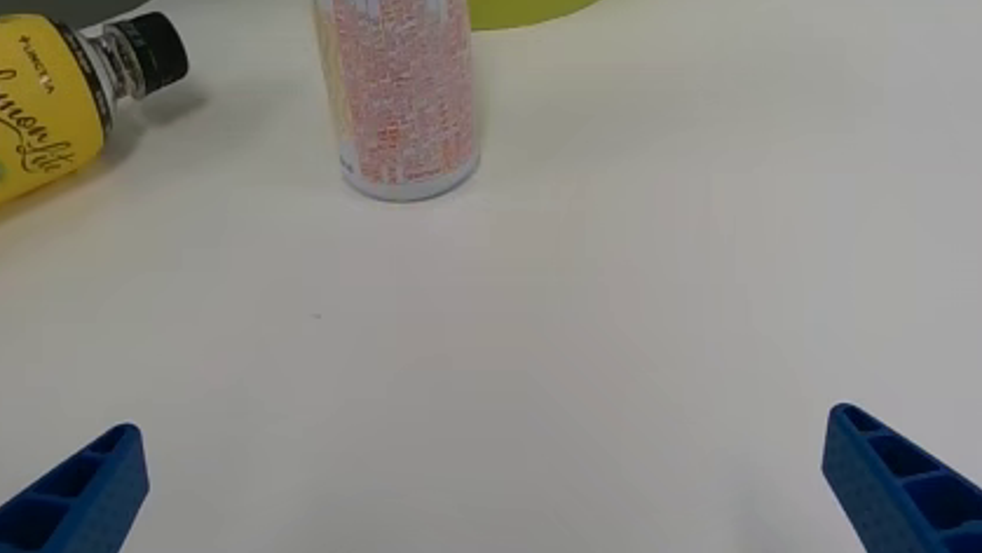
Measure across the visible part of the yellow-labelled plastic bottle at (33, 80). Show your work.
Physical span ≈ 6.1 cm
Edge pixels: (9, 16), (68, 174)
Apparent span = √((68 − 9)² + (174 − 16)²) = 169 px
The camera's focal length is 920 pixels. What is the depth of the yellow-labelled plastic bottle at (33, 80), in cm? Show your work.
Depth = focal length × physical span ÷ apparent span = 920 × 6.1 ÷ 169 = 33.2 cm
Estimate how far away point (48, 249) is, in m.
0.324
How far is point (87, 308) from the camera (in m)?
0.297
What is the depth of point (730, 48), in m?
0.413
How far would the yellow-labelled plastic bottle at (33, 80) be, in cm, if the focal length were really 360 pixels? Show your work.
Depth = focal length × physical span ÷ apparent span = 360 × 6.1 ÷ 169 = 13.0 cm
